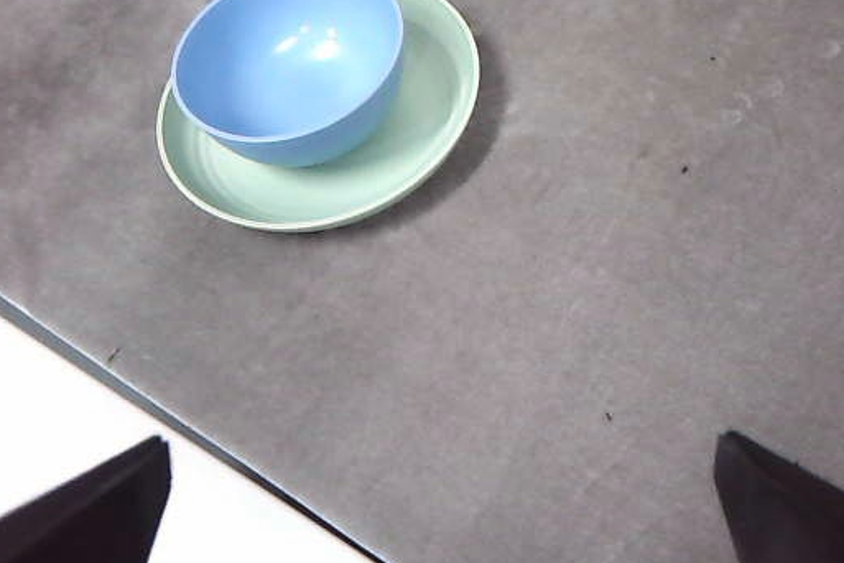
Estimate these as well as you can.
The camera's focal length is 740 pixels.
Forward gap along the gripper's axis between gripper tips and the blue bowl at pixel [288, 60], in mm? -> 389 millimetres.
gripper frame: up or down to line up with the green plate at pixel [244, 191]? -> Down.
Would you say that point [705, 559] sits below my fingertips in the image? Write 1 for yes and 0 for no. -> 1.
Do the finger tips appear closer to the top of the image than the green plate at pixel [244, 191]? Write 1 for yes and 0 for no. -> 0.
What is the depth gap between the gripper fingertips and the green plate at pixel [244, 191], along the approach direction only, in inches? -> 13.0 inches.
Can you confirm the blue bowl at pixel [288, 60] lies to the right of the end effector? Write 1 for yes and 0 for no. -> 0
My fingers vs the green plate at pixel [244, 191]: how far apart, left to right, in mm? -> Left 119 millimetres.
